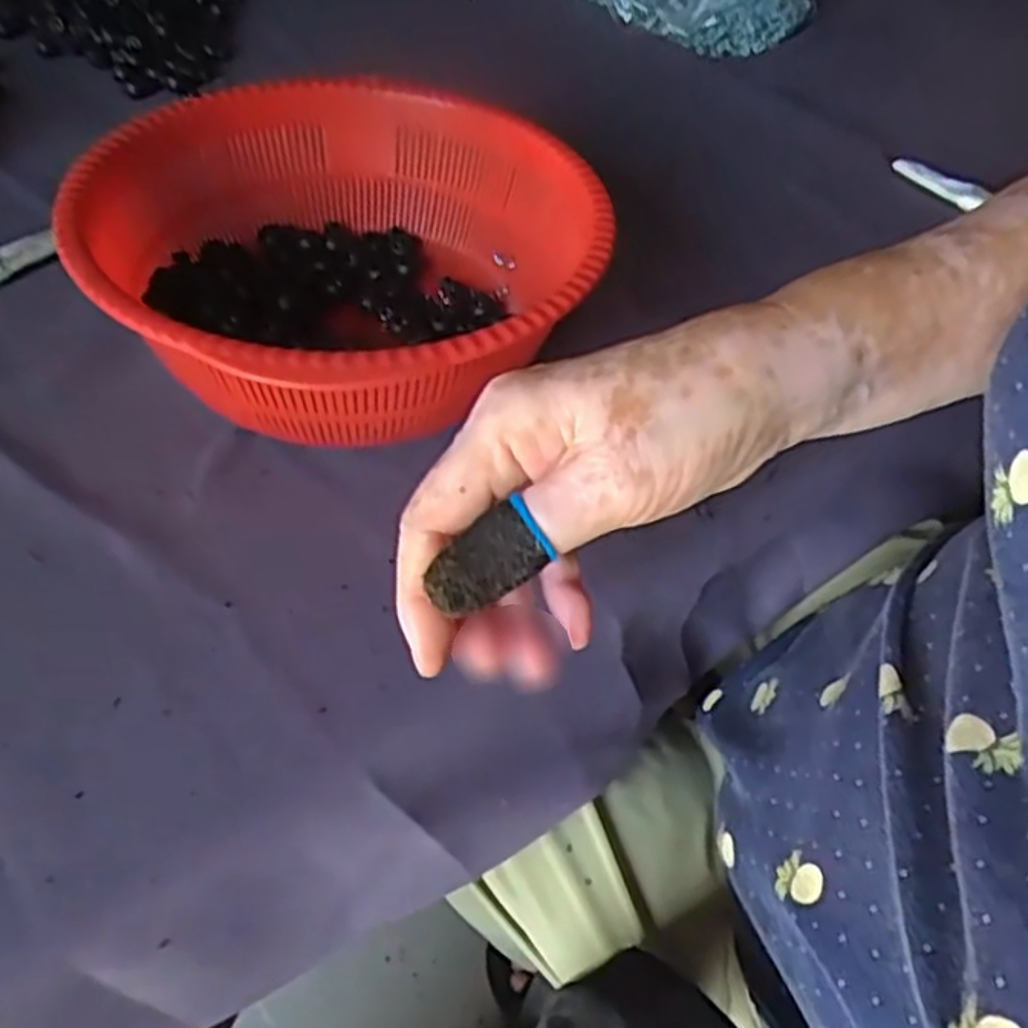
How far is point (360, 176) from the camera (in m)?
0.404
